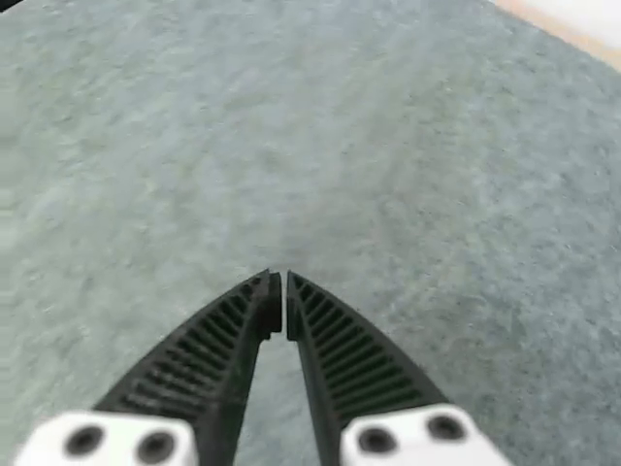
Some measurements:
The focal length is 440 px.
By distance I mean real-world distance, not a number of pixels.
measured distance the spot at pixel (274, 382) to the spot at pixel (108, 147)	0.150 m
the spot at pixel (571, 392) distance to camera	0.167 m
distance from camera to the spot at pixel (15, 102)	0.253 m
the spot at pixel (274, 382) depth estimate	0.178 m
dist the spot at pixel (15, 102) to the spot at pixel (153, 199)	0.113 m
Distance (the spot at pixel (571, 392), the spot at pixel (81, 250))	0.218 m
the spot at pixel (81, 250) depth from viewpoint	0.210 m
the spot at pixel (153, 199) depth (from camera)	0.218 m
